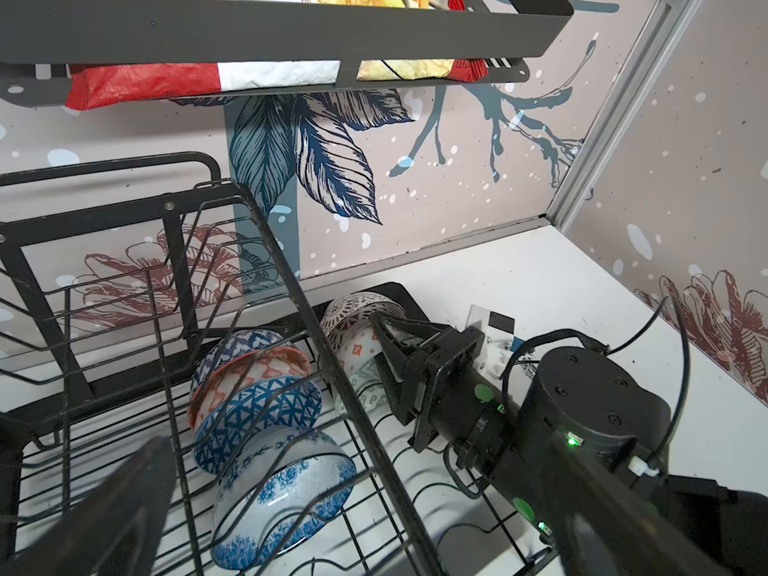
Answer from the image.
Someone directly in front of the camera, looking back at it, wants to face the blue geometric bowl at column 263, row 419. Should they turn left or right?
right
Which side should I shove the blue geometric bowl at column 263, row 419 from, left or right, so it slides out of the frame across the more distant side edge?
left
